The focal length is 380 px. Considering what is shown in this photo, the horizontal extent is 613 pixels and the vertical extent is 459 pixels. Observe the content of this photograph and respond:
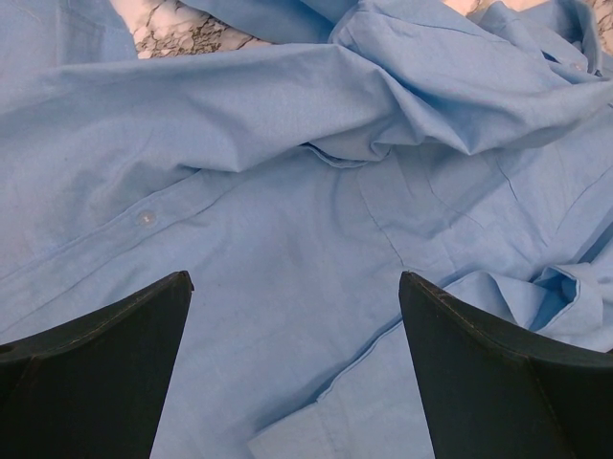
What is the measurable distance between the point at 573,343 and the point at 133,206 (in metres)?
0.379

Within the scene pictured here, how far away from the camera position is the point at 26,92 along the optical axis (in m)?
0.233

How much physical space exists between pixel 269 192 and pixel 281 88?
0.088 metres

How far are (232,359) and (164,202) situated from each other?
5.15 inches

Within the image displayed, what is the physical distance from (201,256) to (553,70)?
29.0cm

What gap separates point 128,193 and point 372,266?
194 millimetres

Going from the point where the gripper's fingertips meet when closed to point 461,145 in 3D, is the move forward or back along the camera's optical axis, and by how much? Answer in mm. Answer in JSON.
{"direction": "forward", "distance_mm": 78}

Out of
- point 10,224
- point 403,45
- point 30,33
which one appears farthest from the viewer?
point 30,33

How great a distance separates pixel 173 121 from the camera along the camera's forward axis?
10.16 inches

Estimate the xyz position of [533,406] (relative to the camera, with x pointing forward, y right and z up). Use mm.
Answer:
(61, 37, -29)

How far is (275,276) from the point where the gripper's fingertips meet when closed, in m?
0.154

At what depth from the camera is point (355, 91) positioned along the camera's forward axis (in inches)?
9.17

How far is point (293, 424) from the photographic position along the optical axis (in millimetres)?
275

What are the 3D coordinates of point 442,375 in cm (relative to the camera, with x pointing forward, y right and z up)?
(10.4, 3.7, -3.9)

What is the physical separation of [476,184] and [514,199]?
39mm

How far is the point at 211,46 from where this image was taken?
0.310m

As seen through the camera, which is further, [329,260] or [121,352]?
[329,260]

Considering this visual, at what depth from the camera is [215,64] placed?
0.766ft

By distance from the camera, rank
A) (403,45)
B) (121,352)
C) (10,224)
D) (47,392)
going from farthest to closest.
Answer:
(10,224)
(403,45)
(121,352)
(47,392)

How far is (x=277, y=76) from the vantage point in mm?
240

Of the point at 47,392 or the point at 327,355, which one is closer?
the point at 47,392

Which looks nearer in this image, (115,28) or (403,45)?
(403,45)

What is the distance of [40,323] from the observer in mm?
260

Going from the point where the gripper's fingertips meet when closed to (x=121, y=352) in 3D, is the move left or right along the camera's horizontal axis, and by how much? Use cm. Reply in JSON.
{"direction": "left", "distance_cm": 4.2}

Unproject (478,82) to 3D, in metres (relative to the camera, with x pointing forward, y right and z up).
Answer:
(0.222, 0.101, 0.091)

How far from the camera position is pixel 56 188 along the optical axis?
0.256 metres

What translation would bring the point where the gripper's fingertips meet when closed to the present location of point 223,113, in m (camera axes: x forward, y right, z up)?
(0.103, -0.051, 0.100)
